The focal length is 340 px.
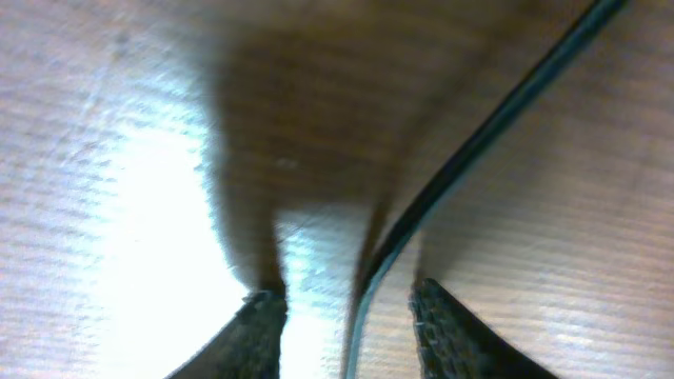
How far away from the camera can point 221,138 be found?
0.237 ft

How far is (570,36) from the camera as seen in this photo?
0.069 metres

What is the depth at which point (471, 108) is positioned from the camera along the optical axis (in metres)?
0.074

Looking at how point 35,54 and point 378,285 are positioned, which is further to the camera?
point 378,285

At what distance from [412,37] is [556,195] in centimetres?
5.5

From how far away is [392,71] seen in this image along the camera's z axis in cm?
6.9

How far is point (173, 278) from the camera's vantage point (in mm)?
87

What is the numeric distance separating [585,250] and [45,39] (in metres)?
0.135

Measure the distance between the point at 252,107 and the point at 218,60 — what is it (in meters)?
0.011

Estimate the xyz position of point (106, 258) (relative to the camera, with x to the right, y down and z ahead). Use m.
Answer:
(-0.056, 0.017, 0.083)

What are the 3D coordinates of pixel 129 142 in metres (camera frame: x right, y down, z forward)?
(-0.043, -0.009, 0.071)

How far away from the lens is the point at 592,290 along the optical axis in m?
0.103

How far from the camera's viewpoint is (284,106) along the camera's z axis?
7.1 cm

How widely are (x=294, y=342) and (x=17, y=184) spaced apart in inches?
3.08

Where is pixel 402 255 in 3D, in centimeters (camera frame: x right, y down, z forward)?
(1.8, 1.8, 9.1)

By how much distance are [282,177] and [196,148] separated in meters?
0.019

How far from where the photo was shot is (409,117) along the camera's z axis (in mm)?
74

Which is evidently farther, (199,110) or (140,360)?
(140,360)

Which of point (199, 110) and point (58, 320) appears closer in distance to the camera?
point (199, 110)

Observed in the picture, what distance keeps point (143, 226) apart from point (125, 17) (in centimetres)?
4.5

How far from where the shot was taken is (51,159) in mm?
71
